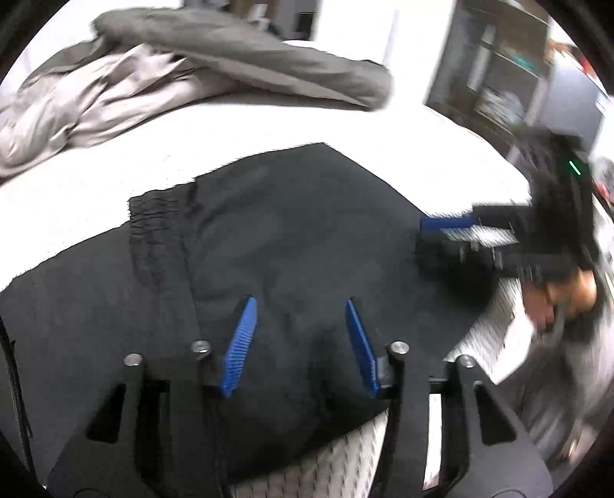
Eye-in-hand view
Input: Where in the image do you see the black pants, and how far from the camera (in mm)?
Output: (292,238), 198 mm
